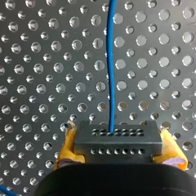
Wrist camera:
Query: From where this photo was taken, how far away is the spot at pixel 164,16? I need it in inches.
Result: 8.4
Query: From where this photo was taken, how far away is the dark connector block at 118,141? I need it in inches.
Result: 4.7
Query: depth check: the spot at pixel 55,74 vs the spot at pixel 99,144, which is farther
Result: spot at pixel 55,74
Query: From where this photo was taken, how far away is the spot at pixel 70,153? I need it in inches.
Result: 4.8
